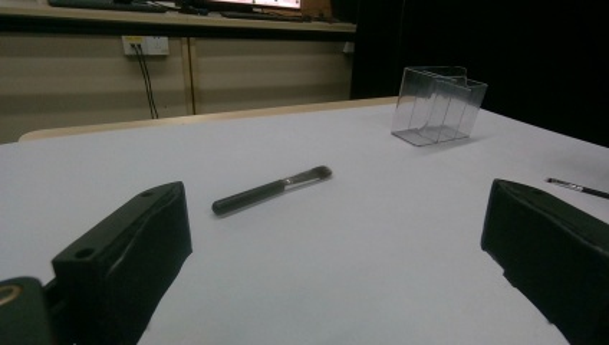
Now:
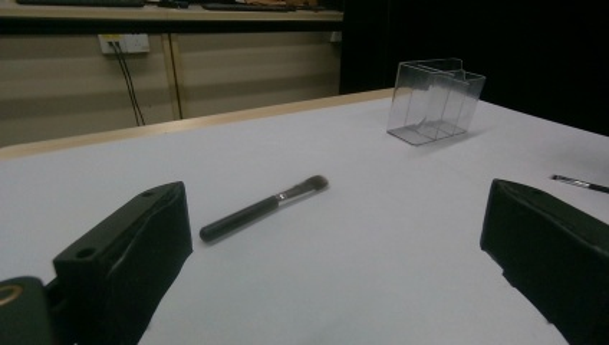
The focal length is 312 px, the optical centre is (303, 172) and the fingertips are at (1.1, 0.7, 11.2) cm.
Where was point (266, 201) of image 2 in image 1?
[273, 184]
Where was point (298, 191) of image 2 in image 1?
[303, 178]
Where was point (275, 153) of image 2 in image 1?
[283, 145]
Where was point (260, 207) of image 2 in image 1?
[268, 189]
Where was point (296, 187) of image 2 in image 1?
[302, 174]
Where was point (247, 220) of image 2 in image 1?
[255, 199]
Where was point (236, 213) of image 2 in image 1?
[245, 192]
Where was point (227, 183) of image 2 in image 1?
[237, 168]
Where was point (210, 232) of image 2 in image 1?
[221, 206]
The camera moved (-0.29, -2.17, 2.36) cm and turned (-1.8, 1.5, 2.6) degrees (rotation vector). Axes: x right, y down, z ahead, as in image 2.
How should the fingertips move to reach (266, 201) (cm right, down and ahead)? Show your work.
In image 1: (273, 184)
Lens distortion: small
Corrected for the turn = (273, 184) rotated by (1.8, -1.5, -2.6) degrees = (265, 176)
Parallax in y = 176 - 201 = -25 px
Pixels from centre = 176 - 172 = 4 px
Depth = (focal length × move down - pixels from centre × move ahead) / parallax = (312 × (-2.17) - 4 × 2.36) / (-25) = (-677.04 - 9.44) / (-25) = -686.48 / (-25) = 27.5 cm
Right of the camera = (x - centre x) × depth / focal length = (266 - 303) × 27.5 / 312 = -3.3 cm
Down from the camera = (y - centre y) × depth / focal length = (201 - 172) × 27.5 / 312 = 2.6 cm
From the fingertips = (right, down, depth) - fingertips = (-3.3, 2.6, 27.5) - (1.1, 0.7, 11.2) = (-4.4, 1.9, 16.3) cm
Would closing now pinch that exact spot? no
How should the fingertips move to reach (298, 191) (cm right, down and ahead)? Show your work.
In image 1: (303, 178)
Lens distortion: small
Corrected for the turn = (303, 178) rotated by (1.8, -1.5, -2.6) degrees = (295, 168)
Parallax in y = 168 - 191 = -23 px
Pixels from centre = 168 - 172 = -4 px
Depth = (focal length × move down - pixels from centre × move ahead) / parallax = (312 × (-2.17) - (-4) × 2.36) / (-23) = (-677.04 - (-9.44)) / (-23) = -667.6 / (-23) = 29.0 cm
Right of the camera = (x - centre x) × depth / focal length = (298 - 303) × 29.0 / 312 = -0.5 cm
Down from the camera = (y - centre y) × depth / focal length = (191 - 172) × 29.0 / 312 = 1.8 cm
From the fingertips = (right, down, depth) - fingertips = (-0.5, 1.8, 29.0) - (1.1, 0.7, 11.2) = (-1.6, 1.1, 17.8) cm
Would closing now pinch that exact spot? no
